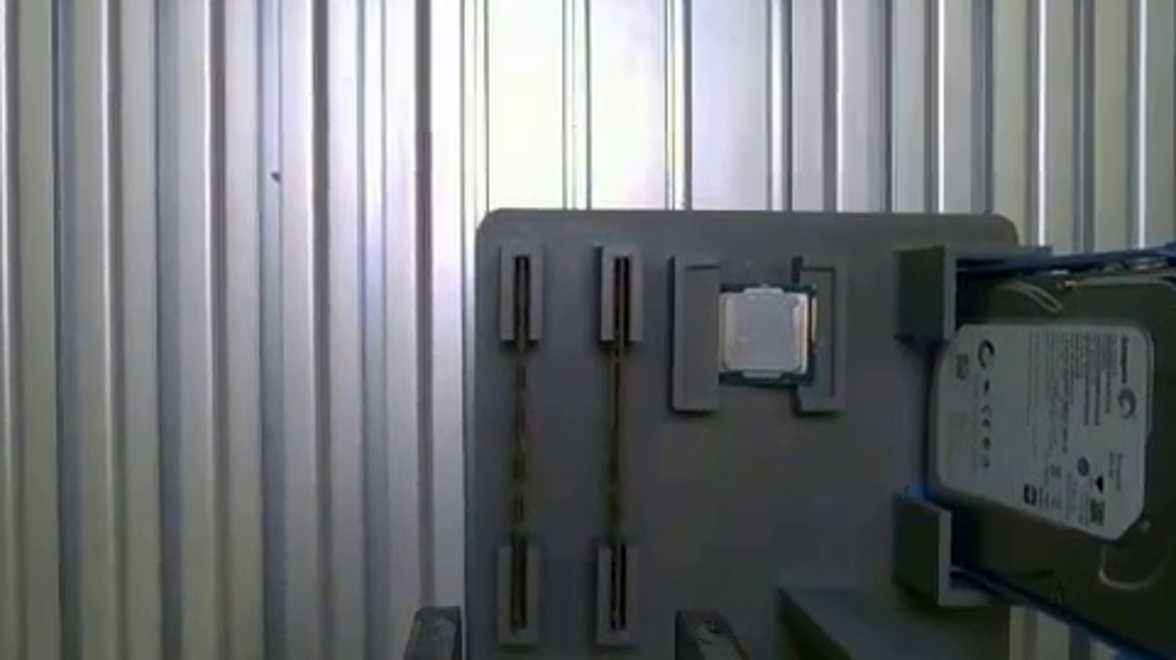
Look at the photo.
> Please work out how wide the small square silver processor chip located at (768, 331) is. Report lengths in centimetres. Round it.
3
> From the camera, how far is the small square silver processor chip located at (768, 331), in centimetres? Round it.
36
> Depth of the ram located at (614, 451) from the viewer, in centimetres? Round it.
36
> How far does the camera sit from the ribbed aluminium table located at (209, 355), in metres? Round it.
0.37
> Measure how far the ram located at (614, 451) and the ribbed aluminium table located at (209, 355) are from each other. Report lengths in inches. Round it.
6
